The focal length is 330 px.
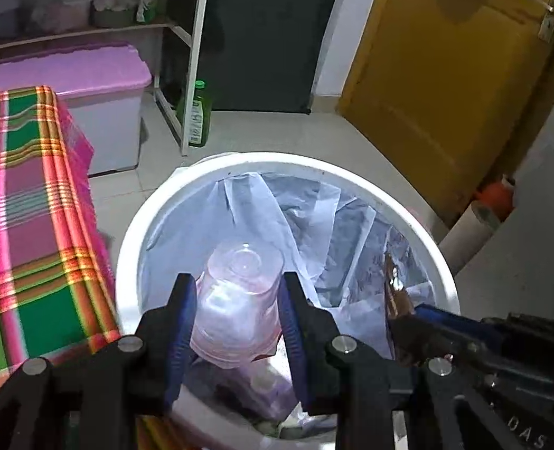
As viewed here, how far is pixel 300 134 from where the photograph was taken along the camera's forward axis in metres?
1.342

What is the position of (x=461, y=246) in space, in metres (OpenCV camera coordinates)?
(0.574, 0.076, 0.890)

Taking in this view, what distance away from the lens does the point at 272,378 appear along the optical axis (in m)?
0.156

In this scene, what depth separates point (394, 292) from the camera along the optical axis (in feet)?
0.571

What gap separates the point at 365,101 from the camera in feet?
4.658

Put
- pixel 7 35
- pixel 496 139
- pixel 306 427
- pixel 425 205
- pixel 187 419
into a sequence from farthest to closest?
pixel 425 205, pixel 496 139, pixel 7 35, pixel 306 427, pixel 187 419

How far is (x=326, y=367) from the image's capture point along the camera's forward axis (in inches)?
3.04

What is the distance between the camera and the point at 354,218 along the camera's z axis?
30.1cm

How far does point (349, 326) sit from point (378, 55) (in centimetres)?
133.0

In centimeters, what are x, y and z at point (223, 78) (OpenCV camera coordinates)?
(-20.5, -58.3, 118.9)

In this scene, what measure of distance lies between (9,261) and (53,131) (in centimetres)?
15.2

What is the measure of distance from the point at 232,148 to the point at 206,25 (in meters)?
0.476

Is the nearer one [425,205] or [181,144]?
[181,144]

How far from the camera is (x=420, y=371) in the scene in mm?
74

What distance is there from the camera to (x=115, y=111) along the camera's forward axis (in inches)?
28.81

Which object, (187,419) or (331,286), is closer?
(187,419)

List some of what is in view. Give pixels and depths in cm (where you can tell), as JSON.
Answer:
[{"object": "white trash bin", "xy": [156, 216], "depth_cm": 20.5}, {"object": "clear plastic cup", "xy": [237, 303]}, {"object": "pink-lidded box", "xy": [66, 78], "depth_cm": 64.1}, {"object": "yellow door", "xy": [478, 36], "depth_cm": 84.0}]

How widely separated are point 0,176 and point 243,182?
0.209m
